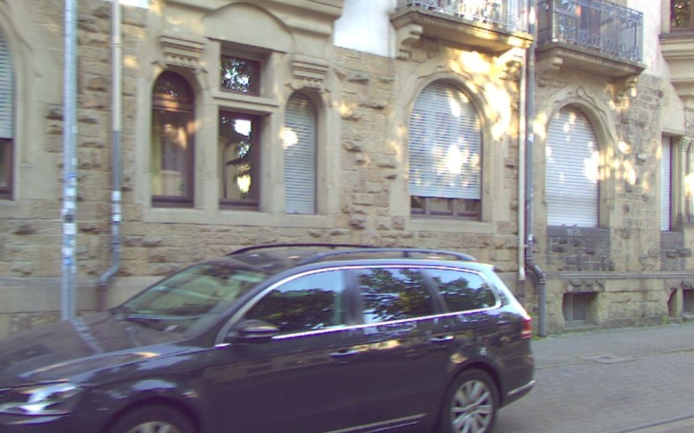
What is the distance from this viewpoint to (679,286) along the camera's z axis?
15.7 meters

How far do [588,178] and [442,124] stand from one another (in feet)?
12.8

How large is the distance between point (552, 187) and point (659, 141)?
374 cm

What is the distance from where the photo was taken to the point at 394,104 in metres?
10.4

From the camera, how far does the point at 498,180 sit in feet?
39.0

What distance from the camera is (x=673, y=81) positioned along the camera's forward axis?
15.3m

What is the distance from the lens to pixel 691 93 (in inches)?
612

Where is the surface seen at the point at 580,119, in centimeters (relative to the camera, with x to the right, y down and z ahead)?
(420, -170, 1370)

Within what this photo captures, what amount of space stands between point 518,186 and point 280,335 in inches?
327

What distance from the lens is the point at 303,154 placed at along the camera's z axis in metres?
9.69

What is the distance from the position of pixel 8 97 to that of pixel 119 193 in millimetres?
1560

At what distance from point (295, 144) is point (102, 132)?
2.86 m

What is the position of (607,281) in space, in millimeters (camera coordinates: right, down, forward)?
(4679, 1155, 13629)

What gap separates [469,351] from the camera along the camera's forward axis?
5.44m

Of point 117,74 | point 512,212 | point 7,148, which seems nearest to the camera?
point 7,148

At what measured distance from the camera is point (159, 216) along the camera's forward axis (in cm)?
796

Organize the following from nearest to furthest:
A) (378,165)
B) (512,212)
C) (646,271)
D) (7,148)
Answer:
1. (7,148)
2. (378,165)
3. (512,212)
4. (646,271)

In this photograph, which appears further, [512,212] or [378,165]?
[512,212]

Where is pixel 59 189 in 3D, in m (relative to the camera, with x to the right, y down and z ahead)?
(-3.04, -0.28, 7.06)

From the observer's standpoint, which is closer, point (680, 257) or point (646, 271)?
point (646, 271)

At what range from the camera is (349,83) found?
32.4ft

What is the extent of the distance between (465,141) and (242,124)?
3.61 m
